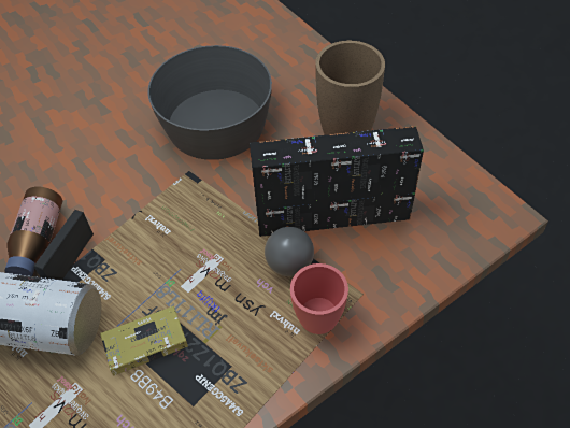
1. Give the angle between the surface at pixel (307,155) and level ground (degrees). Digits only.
1
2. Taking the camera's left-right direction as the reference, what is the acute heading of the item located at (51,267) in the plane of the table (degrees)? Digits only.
69
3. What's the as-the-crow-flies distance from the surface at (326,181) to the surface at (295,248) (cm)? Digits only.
8
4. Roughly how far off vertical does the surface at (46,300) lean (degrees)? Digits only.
87
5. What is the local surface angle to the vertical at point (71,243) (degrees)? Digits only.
0
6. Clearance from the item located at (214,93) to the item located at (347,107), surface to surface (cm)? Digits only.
6
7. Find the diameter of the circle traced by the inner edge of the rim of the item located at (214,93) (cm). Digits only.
16
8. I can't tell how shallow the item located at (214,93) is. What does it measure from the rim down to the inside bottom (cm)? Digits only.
7
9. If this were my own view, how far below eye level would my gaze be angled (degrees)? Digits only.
54
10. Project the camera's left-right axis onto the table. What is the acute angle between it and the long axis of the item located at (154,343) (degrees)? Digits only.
22
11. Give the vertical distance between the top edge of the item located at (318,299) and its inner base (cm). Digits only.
5
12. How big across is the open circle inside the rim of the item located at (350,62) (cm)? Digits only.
8
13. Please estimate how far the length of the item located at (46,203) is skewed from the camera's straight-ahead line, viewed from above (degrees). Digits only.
5
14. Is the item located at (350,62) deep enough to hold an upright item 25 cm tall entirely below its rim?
no
